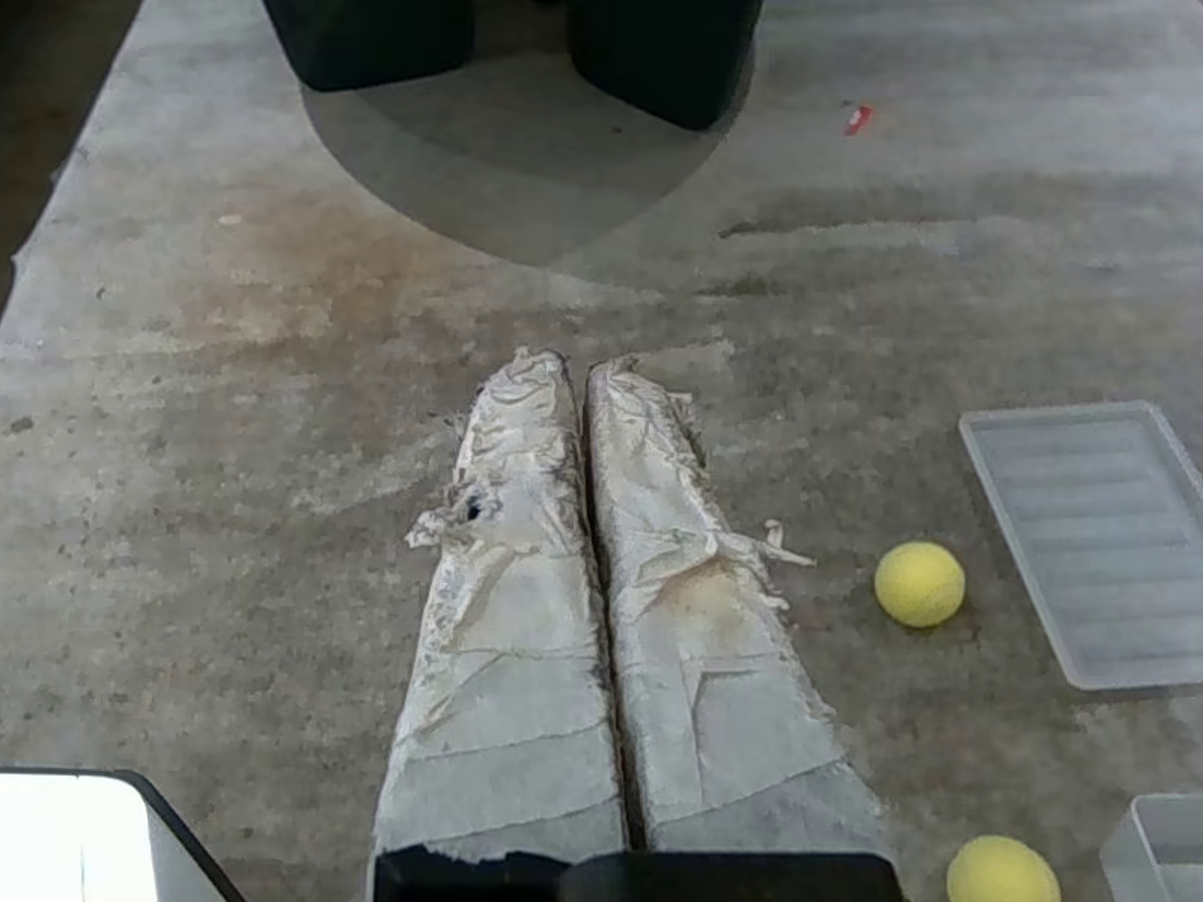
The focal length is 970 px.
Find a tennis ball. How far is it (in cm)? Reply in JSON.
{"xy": [920, 575], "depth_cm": 73.5}
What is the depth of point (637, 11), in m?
1.142
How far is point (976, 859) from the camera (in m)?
0.627
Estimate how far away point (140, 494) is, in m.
0.890
